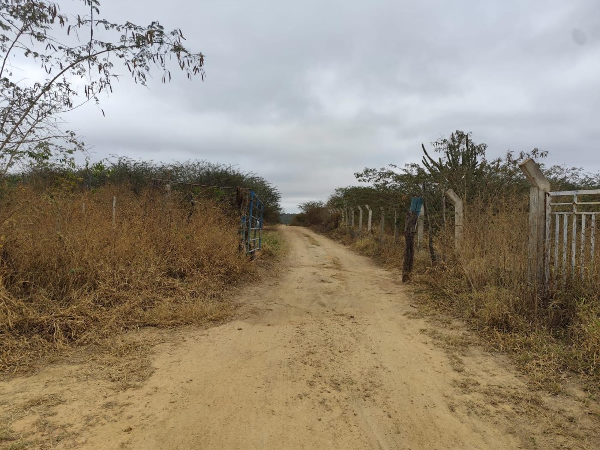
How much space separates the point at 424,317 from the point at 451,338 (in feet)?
3.28

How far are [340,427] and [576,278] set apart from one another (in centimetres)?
373

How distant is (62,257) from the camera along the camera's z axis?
15.8ft

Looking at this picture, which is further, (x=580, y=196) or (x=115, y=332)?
(x=580, y=196)

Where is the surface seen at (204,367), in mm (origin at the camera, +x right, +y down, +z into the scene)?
(-955, 1427, 3449)

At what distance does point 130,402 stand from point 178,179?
14245 mm

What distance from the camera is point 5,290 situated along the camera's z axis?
4.00m

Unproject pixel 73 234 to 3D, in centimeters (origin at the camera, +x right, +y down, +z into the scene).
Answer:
(-341, 15, 520)

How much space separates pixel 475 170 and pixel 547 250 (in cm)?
554

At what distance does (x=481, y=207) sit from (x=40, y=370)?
6.73 meters

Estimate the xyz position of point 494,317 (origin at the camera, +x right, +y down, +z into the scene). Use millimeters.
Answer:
(2511, 1199, 4449)

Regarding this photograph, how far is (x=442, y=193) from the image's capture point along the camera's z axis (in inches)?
345

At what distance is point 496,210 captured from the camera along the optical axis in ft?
22.6

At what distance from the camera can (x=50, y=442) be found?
7.27 feet

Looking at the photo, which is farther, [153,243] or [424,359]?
[153,243]

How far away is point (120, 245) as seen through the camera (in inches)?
222

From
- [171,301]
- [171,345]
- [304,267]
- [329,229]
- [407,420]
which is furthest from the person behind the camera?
[329,229]

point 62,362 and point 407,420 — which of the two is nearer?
point 407,420

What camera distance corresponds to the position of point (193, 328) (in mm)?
4629

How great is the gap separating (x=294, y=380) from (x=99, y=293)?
3139mm

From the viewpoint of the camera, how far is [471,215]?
6504 mm

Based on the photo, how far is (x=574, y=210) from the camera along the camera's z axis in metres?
4.28

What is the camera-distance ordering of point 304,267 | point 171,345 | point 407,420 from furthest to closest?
point 304,267, point 171,345, point 407,420
